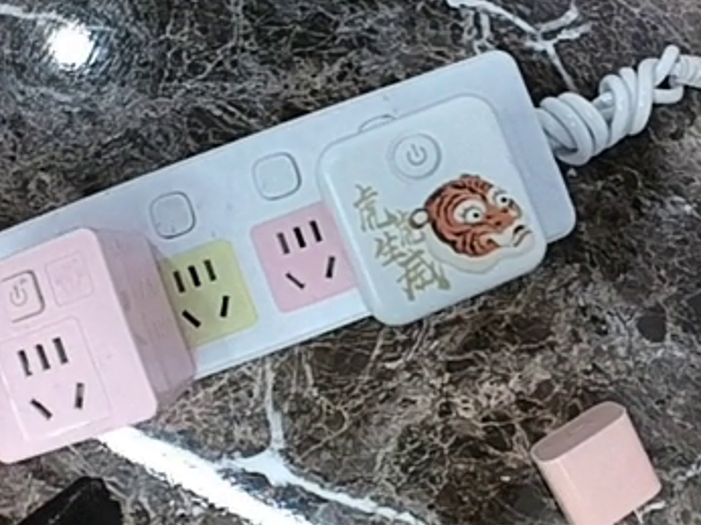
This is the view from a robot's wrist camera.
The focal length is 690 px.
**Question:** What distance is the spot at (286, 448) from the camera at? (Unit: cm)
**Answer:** 28.5 centimetres

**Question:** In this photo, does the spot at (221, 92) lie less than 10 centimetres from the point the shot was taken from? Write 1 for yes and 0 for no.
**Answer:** 0

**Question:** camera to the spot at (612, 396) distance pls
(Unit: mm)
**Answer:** 291 millimetres

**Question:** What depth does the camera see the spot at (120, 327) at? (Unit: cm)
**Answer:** 19.3 centimetres

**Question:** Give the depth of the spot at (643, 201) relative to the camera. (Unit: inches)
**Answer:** 11.5 inches

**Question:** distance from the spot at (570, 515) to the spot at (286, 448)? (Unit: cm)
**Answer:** 12.1 centimetres

